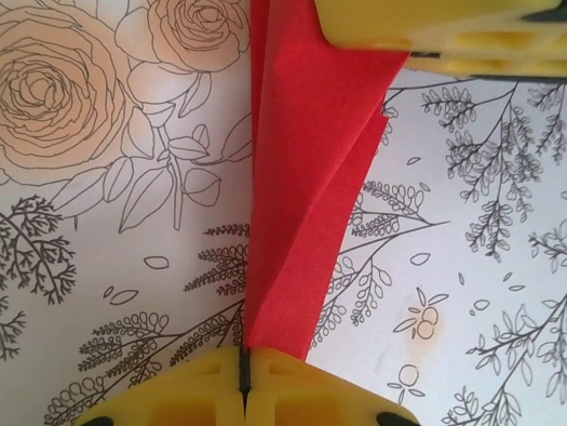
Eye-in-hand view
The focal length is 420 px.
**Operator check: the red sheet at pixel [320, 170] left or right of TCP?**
Hmm, right.

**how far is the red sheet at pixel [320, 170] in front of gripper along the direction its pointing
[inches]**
0.3 inches or so.

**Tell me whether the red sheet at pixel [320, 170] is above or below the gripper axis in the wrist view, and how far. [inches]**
About 1.7 inches up.

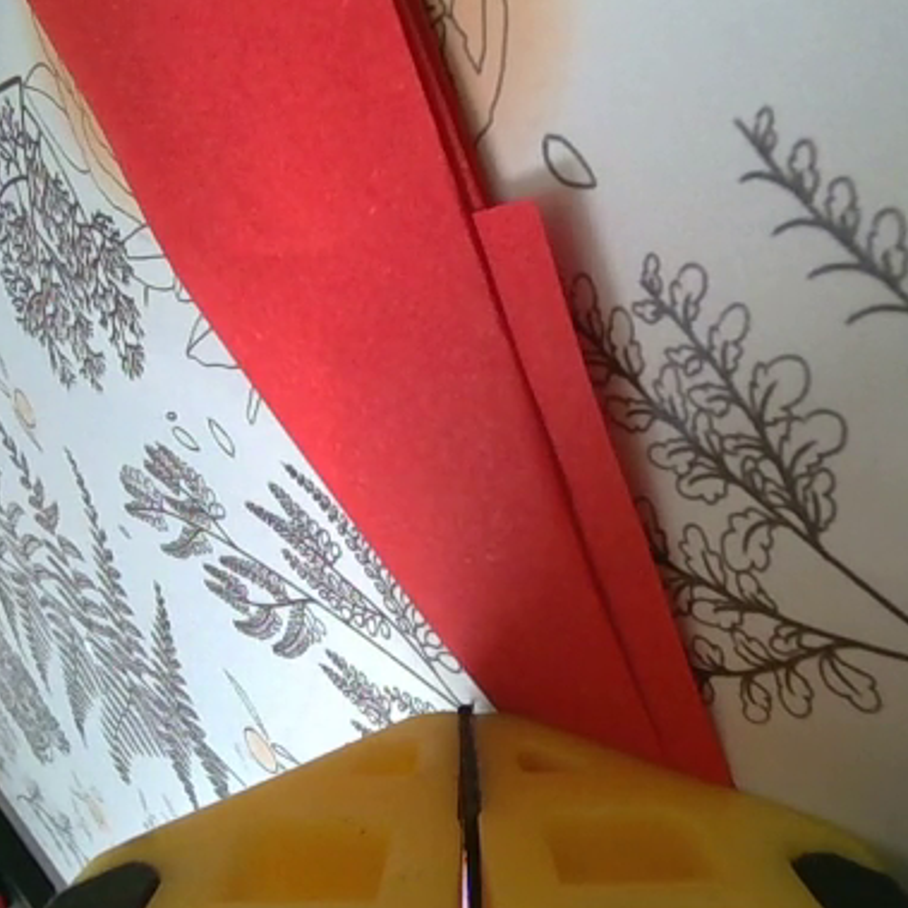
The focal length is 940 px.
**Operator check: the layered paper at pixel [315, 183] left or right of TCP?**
Hmm, left.

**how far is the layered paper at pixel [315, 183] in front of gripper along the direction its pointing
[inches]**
0.3 inches or so.

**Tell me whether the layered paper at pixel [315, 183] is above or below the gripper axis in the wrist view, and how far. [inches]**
About 2.2 inches up.

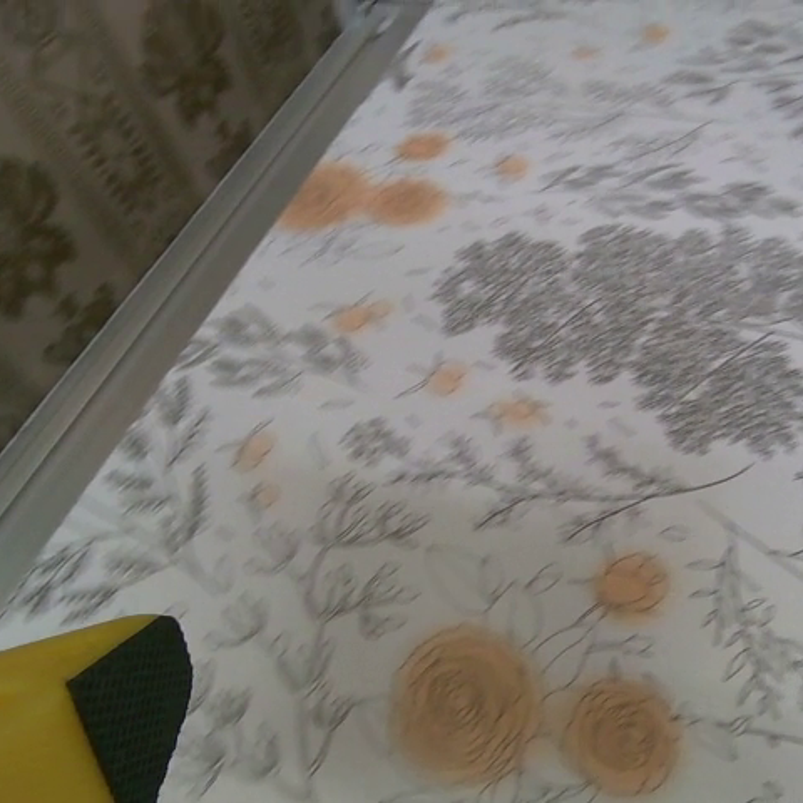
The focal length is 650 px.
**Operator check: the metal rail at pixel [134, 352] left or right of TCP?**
Hmm, left.

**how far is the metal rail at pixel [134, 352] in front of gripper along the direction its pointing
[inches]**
7.2 inches or so.

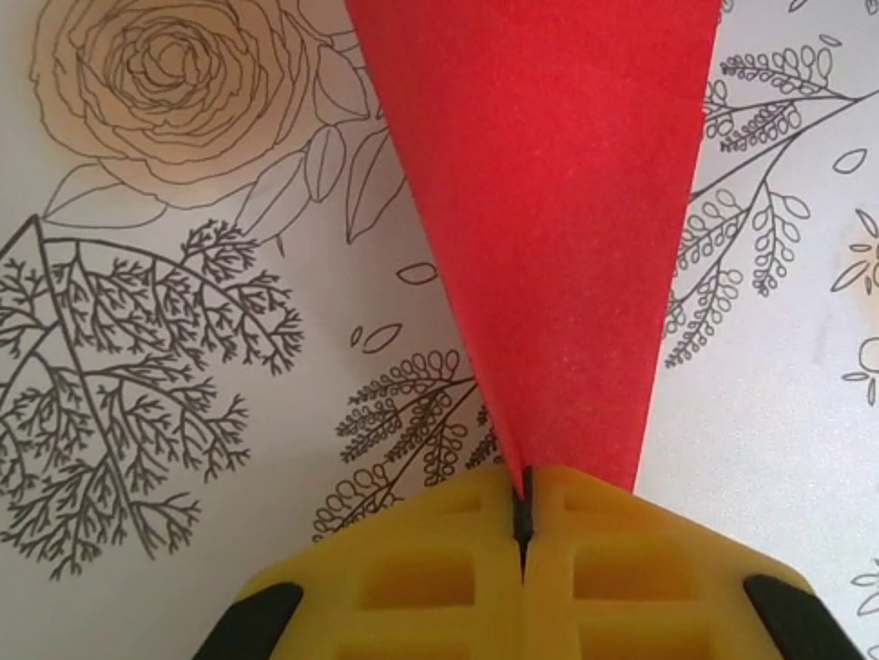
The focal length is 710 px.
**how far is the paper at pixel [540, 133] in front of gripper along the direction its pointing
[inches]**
1.0 inches or so.

